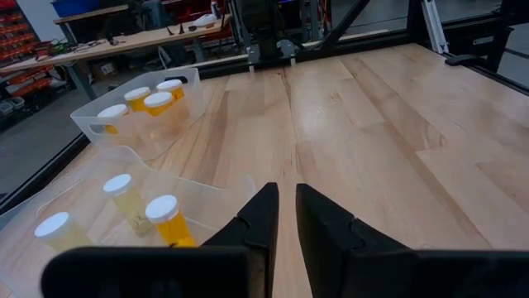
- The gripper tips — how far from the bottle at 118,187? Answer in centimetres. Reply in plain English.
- Straight-line range from the fingertips to the bottle at 118,187: 21.3 cm.
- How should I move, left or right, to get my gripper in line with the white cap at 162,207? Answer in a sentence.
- For alignment with the white cap at 162,207, the direction of travel is left.
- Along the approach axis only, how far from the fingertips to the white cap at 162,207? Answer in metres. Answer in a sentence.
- The white cap at 162,207 lies ahead of the gripper tips, along the gripper axis, by 0.095 m.
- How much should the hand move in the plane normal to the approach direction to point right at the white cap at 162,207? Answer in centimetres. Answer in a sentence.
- The alignment correction needed for the white cap at 162,207 in the gripper's own frame is 9.7 cm to the left and 6.3 cm down.
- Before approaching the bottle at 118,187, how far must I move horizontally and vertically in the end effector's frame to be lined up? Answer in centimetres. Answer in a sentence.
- The in-plane displacement from the gripper axis to the bottle at 118,187 amounts to 15.3 cm to the left and 6.4 cm down.
